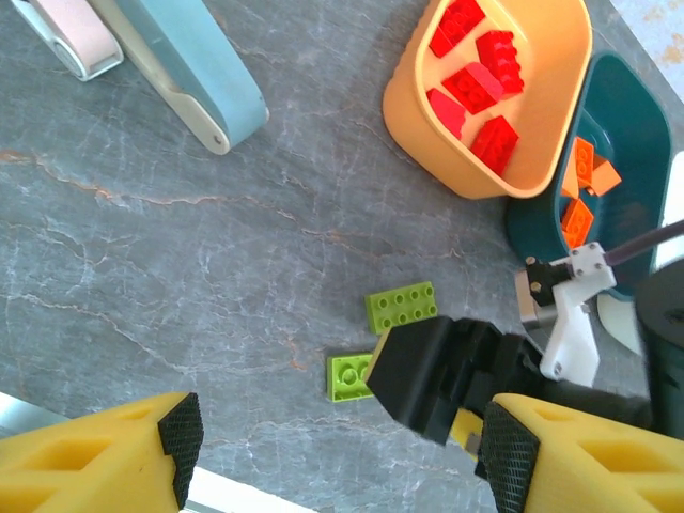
what is distance of the loose legos at (401, 307) to the camera
1. 34.3 centimeters
2. 152.9 centimeters
3. 72.4 centimeters
1. 34.3 centimeters
Quick one: depth of the pale blue block at (198, 64)?
1. 5.2 centimeters
2. 2.4 centimeters
3. 23.8 centimeters
4. 11.2 centimeters
3. 23.8 centimeters
Report the depth value at the spot at (681, 217).
1. 57.1 centimeters
2. 26.7 centimeters
3. 12.4 centimeters
4. 5.8 centimeters
1. 57.1 centimeters
